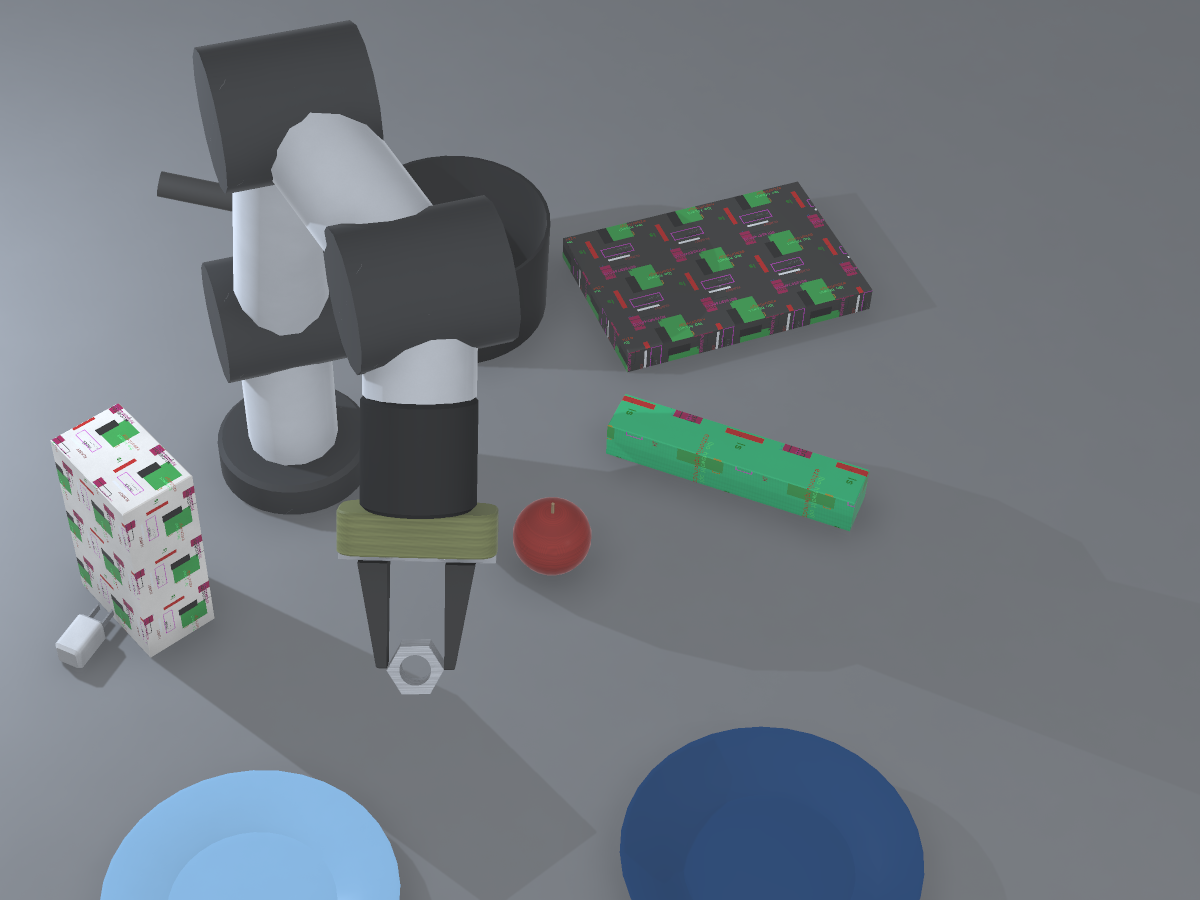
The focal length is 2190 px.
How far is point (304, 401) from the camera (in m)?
1.714
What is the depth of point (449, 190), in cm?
196.0
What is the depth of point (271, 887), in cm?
153.5
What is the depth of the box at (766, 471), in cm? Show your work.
Real span: about 21.8 cm
Endpoints: (609, 422), (862, 501)
Span in the image = sqrt((862 - 609)^2 + (501 - 422)^2) = 265 px
Depth = focal length * real span / span in the image = 2190 * 21.8 / 265 = 180.2 cm
